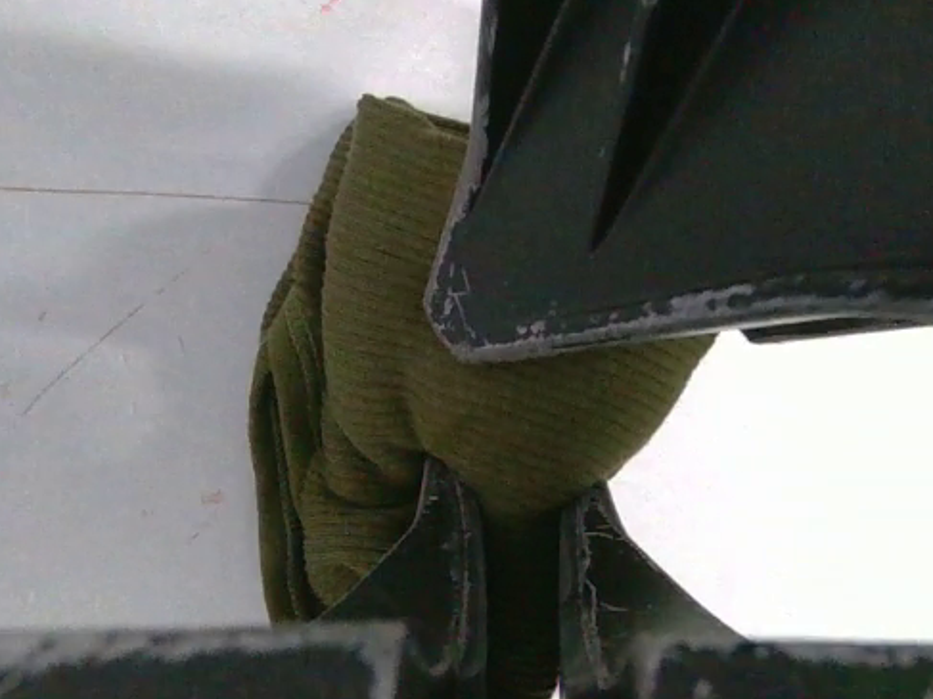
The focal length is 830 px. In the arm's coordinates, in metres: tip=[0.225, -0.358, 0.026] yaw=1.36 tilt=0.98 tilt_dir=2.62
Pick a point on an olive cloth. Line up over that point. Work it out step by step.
Olive cloth: pixel (364, 399)
Going straight down, the gripper lands at: (490, 477)
Gap right in the image: about -0.032 m
Gap up in the image: about 0.016 m
Image right, in the arm's axes = (cos(yaw), sin(yaw)) = (cos(1.36), sin(1.36)) = (0.209, 0.978)
Image up, in the arm's axes = (-sin(yaw), cos(yaw)) = (-0.978, 0.209)
Move = gap right * image right + gap up * image up = -0.032 * (0.209, 0.978) + 0.016 * (-0.978, 0.209) = (-0.022, -0.028) m
Target = tip + move = (0.225, -0.358) + (-0.022, -0.028) = (0.203, -0.386) m
Distance to move = sqrt((-0.022)^2 + (-0.028)^2) = 0.036 m
Lined up already (within 0.02 m)? 0.036 >= 0.02, so no
